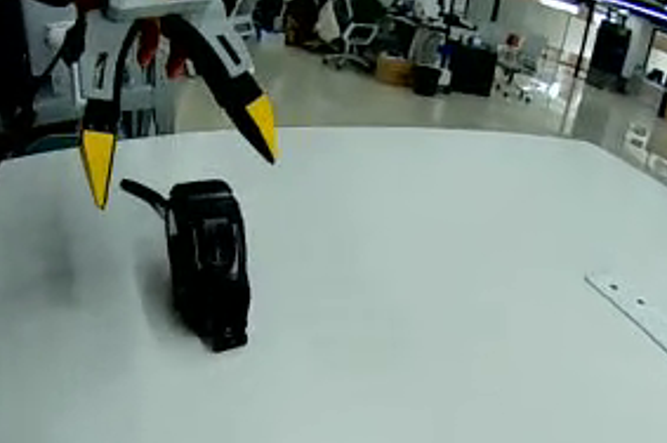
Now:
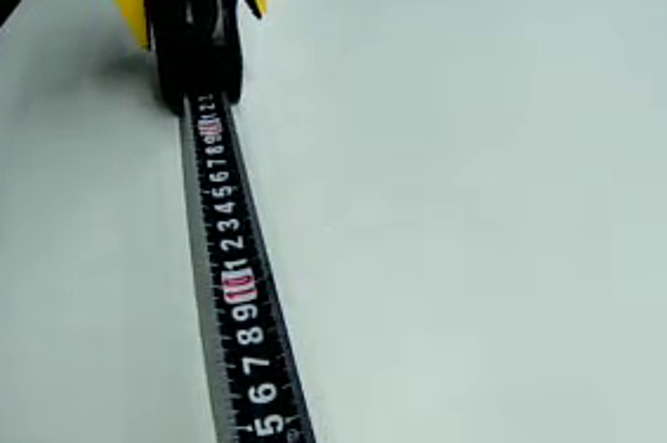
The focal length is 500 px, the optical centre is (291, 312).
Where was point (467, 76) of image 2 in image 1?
[406, 289]
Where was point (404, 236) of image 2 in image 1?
[383, 434]
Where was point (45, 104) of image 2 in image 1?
[65, 304]
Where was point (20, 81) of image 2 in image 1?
[27, 270]
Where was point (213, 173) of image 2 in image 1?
moved
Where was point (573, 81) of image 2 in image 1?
[486, 280]
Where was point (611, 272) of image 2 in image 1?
[522, 438]
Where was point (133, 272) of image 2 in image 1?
out of view
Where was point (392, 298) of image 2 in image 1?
out of view
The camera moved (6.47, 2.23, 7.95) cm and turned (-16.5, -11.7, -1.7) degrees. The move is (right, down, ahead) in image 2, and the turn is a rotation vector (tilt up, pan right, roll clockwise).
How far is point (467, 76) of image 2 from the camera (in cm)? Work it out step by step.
Same point in image 1: (406, 289)
Lens distortion: too large to triangulate
Estimated depth ≈ 27.2 cm
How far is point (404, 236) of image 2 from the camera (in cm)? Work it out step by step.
Same point in image 1: (383, 434)
Lens distortion: small
With the camera's turn undone = (383, 434) rotated by (16.5, 11.7, 1.7) degrees = (489, 294)
Shift in x = 489 − 404 = 85 px
Pixels from centre = 489 − 291 = 198 px
Depth = (focal length × move right − pixels from centre × move ahead) ÷ shift = (500 × 6.47 − 198 × 7.95) ÷ 85 = (3235 − 1574.1) ÷ 85 = 1660.9 ÷ 85 = 19.5 cm
